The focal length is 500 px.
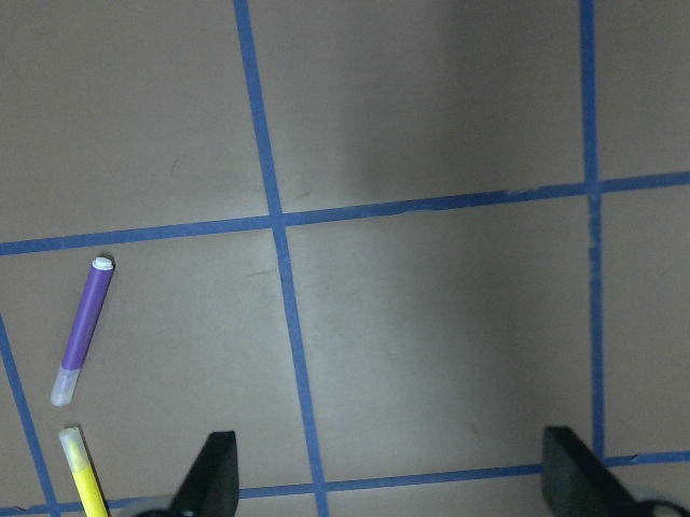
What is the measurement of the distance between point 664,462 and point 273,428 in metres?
0.300

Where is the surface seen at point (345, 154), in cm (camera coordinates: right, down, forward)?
(-0.2, -7.0, 33.1)

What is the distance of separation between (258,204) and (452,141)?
0.447 feet

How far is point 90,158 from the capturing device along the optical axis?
0.341 meters

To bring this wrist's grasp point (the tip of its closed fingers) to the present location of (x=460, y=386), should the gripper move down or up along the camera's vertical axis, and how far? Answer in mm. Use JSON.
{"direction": "down", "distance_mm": 36}

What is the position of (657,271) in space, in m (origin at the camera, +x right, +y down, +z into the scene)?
(0.214, 0.008, 0.345)

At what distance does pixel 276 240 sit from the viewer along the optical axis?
1.140 ft

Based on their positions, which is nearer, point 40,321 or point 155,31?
point 155,31

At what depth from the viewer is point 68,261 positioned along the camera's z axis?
0.358 meters

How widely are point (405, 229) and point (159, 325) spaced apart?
19.3 cm

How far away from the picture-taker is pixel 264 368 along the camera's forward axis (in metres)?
0.372

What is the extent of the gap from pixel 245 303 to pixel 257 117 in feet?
0.425

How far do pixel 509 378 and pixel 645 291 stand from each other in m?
0.112

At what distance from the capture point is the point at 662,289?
1.141 feet

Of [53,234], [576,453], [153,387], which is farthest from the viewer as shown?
[153,387]

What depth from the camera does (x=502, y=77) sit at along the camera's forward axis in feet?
1.046

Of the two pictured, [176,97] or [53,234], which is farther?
[53,234]

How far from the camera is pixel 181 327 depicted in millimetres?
367

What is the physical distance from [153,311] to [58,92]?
6.37 inches

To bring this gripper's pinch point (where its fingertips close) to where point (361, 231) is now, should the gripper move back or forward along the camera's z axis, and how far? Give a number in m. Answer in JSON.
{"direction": "forward", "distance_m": 0.184}

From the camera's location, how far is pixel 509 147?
1.077 feet

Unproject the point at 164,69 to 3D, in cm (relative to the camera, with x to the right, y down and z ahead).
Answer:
(-11.9, -12.4, 32.4)

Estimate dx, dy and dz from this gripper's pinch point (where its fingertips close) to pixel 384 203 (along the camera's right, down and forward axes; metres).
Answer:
(0.012, -0.096, 0.178)

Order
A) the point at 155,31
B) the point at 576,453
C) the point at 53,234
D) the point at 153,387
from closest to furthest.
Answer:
the point at 576,453 < the point at 155,31 < the point at 53,234 < the point at 153,387

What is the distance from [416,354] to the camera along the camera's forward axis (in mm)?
366

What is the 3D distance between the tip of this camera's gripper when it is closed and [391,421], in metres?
0.230

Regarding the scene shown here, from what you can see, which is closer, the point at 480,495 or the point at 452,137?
the point at 452,137
